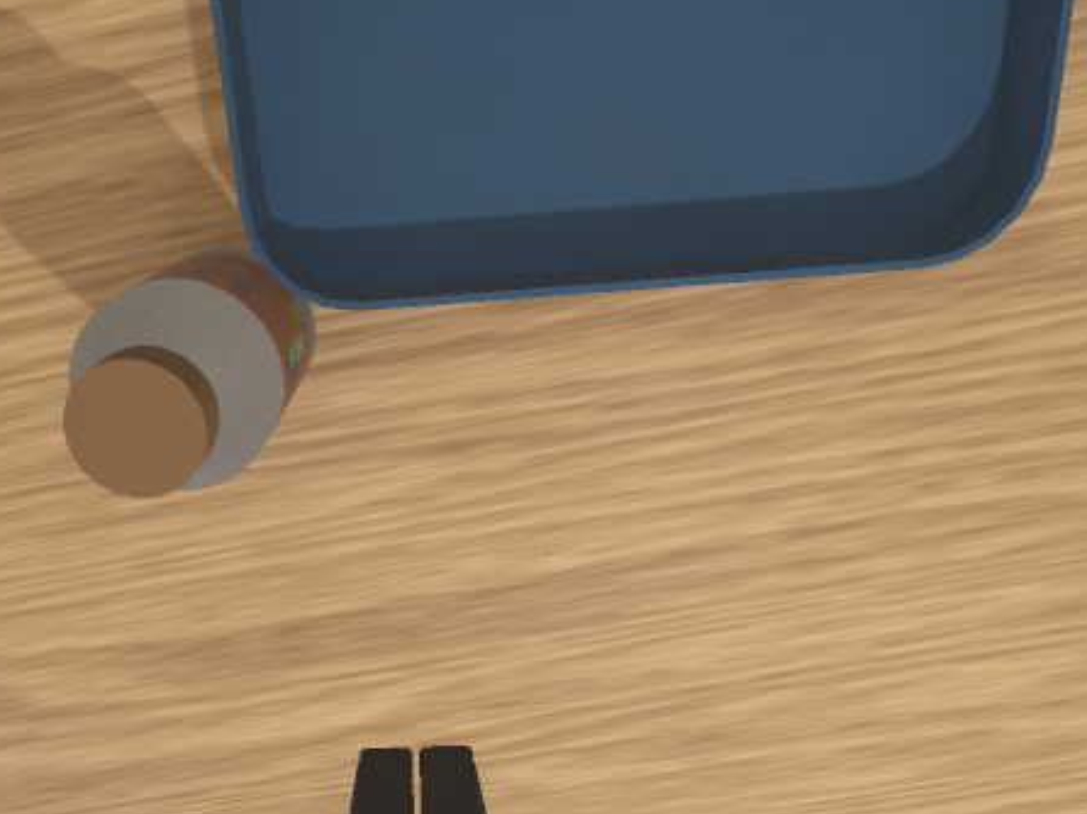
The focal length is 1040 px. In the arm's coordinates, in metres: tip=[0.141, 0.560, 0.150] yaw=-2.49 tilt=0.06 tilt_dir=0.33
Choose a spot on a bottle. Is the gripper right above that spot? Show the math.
Bottle: at (186, 374)
Where the gripper would land: (441, 350)
Error right in the picture ≈ -0.052 m
Error up in the picture ≈ 0.018 m (measured parallel to the ground, though from here the point appears below the landing spot)
Picture right, in the arm's axes = (cos(yaw), sin(yaw)) = (cos(-2.49), sin(-2.49)) = (-0.795, -0.606)
Picture up, in the arm's axes = (-sin(yaw), cos(yaw)) = (0.606, -0.795)
Move = error right × picture right + error up × picture up = -0.052 × (-0.795, -0.606) + 0.018 × (0.606, -0.795) = (0.052, 0.017) m
Target = tip + move = (0.141, 0.560) + (0.052, 0.017) = (0.193, 0.577) m
Distance to move = √(0.052² + 0.017²) = 0.055 m
Lined up (within 0.02 m)? 0.055 ≥ 0.02, so no
